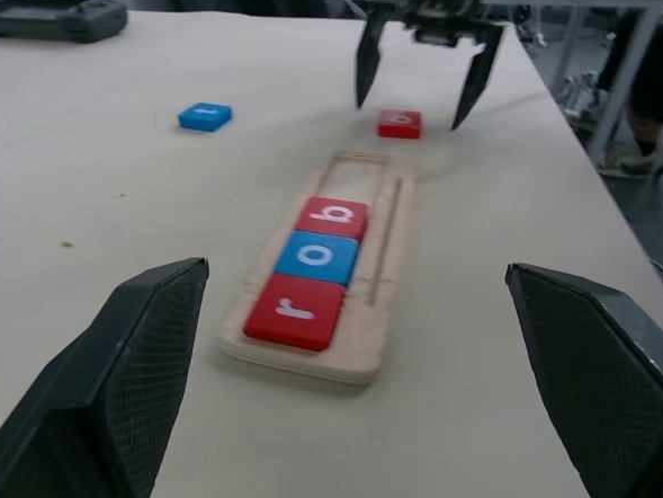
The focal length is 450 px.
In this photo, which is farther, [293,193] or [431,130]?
[431,130]

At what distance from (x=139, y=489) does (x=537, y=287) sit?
3.16 inches

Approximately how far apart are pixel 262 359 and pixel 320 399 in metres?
0.02

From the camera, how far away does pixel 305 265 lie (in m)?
0.18

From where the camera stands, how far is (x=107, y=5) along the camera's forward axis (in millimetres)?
548

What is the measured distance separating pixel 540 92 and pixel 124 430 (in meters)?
0.42

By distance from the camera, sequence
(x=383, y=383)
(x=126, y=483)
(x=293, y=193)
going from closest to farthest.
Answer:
(x=126, y=483) < (x=383, y=383) < (x=293, y=193)

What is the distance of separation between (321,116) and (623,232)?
0.22 metres

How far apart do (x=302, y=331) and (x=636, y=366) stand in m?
0.11

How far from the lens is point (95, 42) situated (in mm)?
544

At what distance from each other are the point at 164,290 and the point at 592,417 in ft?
0.24

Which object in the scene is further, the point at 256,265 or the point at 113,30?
the point at 113,30

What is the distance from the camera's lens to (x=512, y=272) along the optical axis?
4.01 inches

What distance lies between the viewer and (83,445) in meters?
0.06

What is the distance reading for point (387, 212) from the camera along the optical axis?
22.3cm

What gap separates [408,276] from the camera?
19.4 centimetres

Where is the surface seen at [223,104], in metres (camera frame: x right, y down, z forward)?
(-0.089, -0.119, 0.362)

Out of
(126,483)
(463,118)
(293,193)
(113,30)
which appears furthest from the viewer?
(113,30)

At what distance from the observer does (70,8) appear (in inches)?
21.37

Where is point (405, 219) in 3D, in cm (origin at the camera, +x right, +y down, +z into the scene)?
(3.7, -1.5, 21.9)

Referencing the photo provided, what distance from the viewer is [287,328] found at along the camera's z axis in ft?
0.51

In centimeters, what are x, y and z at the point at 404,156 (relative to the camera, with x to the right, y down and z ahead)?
(4.7, -5.9, 28.2)

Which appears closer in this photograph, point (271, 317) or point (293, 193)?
point (271, 317)
